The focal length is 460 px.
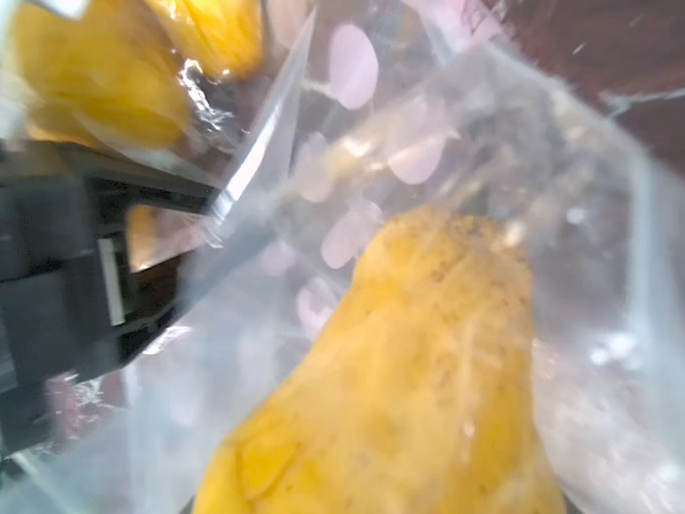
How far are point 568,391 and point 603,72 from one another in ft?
0.303

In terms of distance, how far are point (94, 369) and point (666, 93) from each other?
0.593 ft

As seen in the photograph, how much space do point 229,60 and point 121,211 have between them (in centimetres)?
7.3

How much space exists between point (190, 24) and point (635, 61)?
0.151 m

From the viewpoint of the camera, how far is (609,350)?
0.136 meters

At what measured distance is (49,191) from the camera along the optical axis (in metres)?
0.119

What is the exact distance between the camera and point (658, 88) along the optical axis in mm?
119

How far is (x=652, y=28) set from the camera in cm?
11.7

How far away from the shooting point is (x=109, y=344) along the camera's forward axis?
146 millimetres

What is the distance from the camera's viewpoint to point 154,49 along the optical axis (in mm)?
178

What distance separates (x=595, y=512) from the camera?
5.74 inches

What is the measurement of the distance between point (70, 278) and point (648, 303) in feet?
0.532

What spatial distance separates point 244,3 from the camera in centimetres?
17.2

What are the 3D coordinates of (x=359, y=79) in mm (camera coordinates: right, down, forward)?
(7, -62, 169)

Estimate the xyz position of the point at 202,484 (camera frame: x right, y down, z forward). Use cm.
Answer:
(-2.2, 3.3, 7.5)

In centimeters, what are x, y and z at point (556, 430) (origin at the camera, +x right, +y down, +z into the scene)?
(7.2, 5.4, 14.9)

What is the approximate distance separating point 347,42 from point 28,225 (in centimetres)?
11.6

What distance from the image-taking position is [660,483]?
0.438 feet
